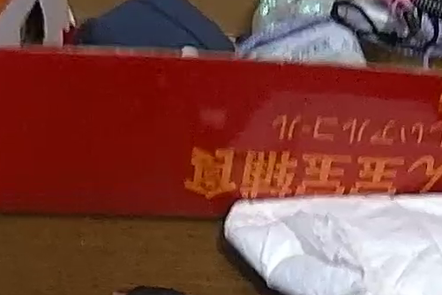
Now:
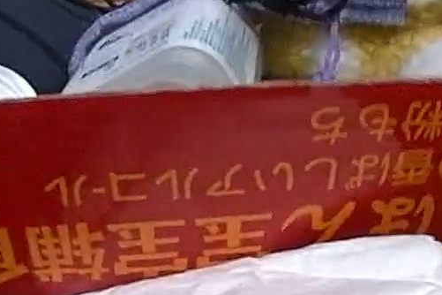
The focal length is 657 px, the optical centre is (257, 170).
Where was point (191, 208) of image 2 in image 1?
[358, 149]
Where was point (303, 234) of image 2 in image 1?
[420, 177]
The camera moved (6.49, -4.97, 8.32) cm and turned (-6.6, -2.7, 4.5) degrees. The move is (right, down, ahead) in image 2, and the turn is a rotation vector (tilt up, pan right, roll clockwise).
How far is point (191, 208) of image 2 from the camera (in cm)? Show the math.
Same point in image 1: (358, 149)
Lens distortion: small
With the camera's turn undone = (358, 149) rotated by (6.6, 2.7, -4.5) degrees = (386, 63)
Disparity in x = 386 - 191 = 195 px
Pixels from centre = 386 - 257 = 129 px
Depth = (focal length * move right - pixels from centre * move ahead) / disparity = (657 * 6.49 - 129 * 8.32) / 195 = (4263.93 - 1073.28) / 195 = 3190.65 / 195 = 16.4 cm
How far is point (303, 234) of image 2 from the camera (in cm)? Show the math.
Same point in image 1: (420, 177)
Lens distortion: small
With the camera's turn undone = (420, 177) rotated by (6.6, 2.7, -4.5) degrees = (452, 86)
Disparity in x = 452 - 303 = 149 px
Pixels from centre = 452 - 257 = 195 px
Depth = (focal length * move right - pixels from centre * move ahead) / disparity = (657 * 6.49 - 195 * 8.32) / 149 = (4263.93 - 1622.4) / 149 = 2641.53 / 149 = 17.7 cm
